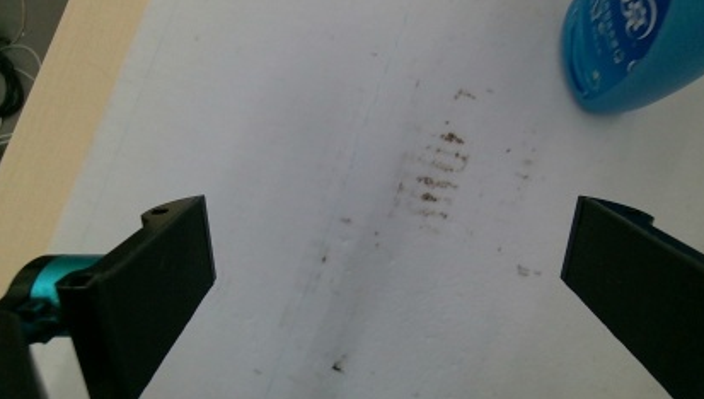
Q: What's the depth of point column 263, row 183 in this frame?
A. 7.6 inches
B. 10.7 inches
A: B
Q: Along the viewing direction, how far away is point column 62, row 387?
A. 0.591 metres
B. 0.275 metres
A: B
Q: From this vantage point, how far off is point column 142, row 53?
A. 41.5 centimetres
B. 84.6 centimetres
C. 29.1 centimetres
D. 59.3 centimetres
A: C
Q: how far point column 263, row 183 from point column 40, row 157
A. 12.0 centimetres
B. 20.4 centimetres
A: B
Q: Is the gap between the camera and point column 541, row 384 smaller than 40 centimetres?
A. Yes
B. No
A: A
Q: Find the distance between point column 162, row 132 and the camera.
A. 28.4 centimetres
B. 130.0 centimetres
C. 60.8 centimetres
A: A
